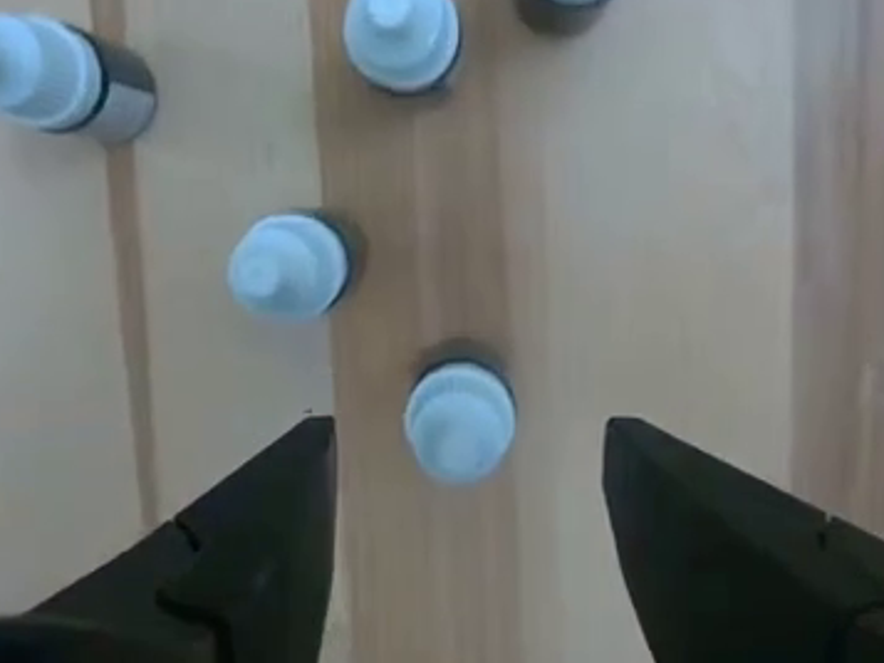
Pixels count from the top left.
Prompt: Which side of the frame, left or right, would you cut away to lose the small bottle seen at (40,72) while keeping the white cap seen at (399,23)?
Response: left

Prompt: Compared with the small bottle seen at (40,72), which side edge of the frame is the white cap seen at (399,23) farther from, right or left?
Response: left

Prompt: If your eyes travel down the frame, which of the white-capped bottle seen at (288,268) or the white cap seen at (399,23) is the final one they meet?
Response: the white-capped bottle

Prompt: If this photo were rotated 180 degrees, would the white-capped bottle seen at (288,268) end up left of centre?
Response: no

